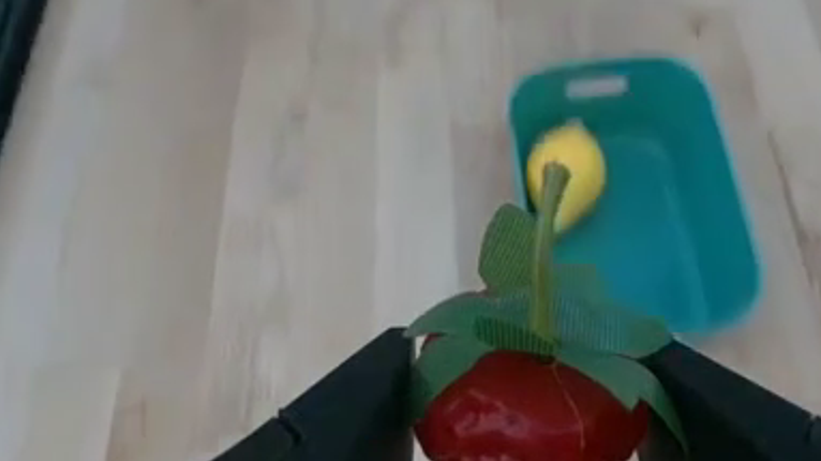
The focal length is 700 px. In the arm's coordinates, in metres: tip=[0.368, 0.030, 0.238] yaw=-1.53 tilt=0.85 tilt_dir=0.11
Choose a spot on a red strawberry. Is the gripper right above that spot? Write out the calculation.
Red strawberry: at (521, 432)
Where the gripper would land: (528, 365)
Error right in the image ~ -0.002 m
Error up in the image ~ -0.016 m
Image right, in the arm's axes = (cos(yaw), sin(yaw)) = (cos(-1.53), sin(-1.53)) = (0.041, -0.999)
Image up, in the arm's axes = (-sin(yaw), cos(yaw)) = (0.999, 0.041)
Move = error right * image right + error up * image up = -0.002 * (0.041, -0.999) + (-0.016) * (0.999, 0.041) = (-0.016, 0.001) m
Goal = tip + move = (0.368, 0.030) + (-0.016, 0.001) = (0.352, 0.031) m
Distance to move = sqrt((-0.016)**2 + 0.001**2) = 0.016 m
Lined up (within 0.02 m)? 0.016 < 0.02, so yes
